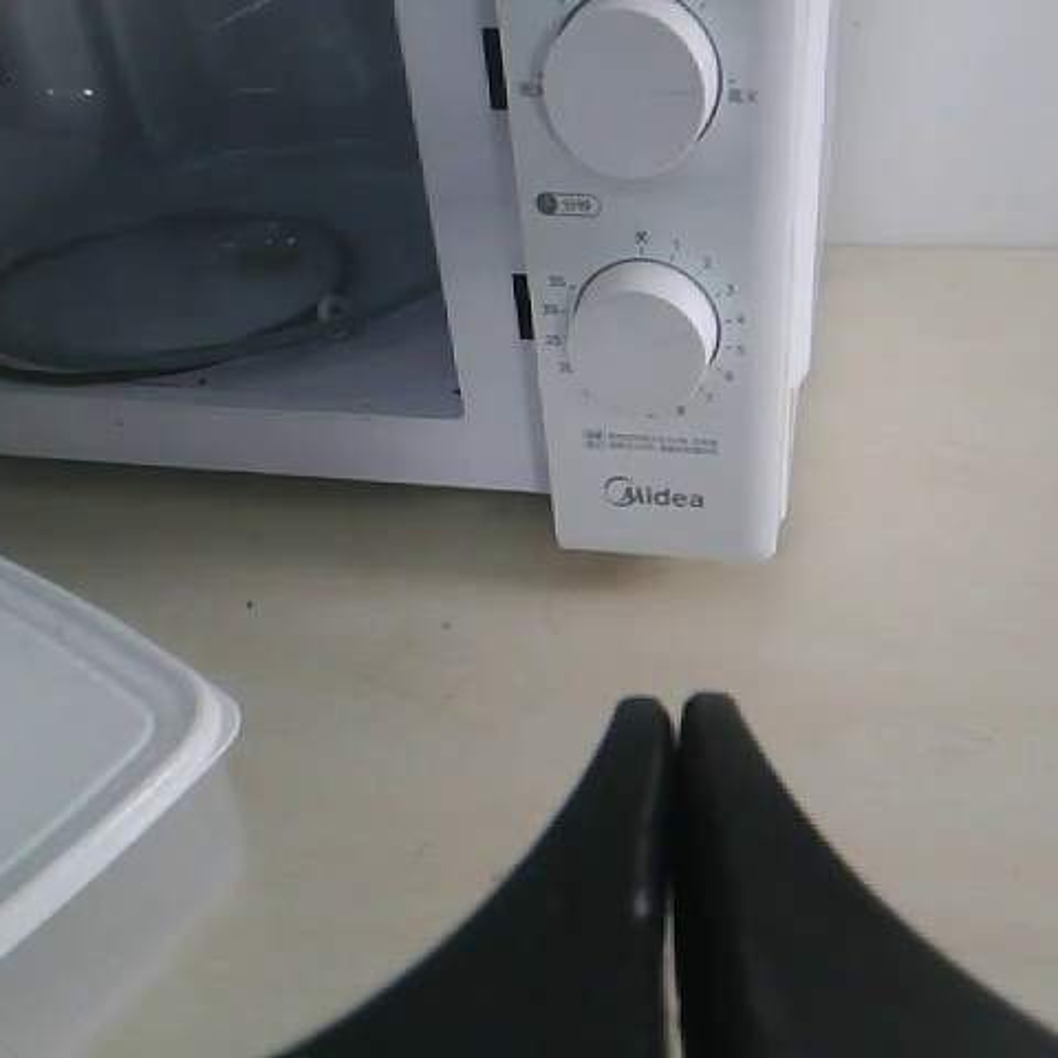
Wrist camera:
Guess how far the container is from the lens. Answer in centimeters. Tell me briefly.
27.6 centimetres.
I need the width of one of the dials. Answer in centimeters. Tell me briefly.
Just about 4.5 centimetres.
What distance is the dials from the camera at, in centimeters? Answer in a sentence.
That's 31.9 centimetres.
